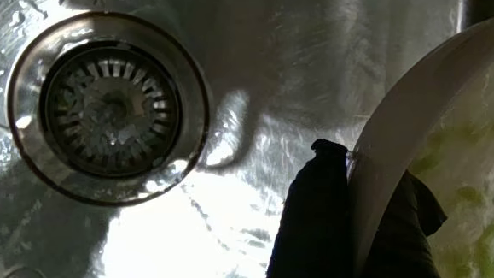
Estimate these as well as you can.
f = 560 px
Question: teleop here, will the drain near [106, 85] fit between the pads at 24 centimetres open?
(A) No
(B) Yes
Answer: (B)

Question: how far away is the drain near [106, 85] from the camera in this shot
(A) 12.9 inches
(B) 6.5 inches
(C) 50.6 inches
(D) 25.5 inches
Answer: (A)

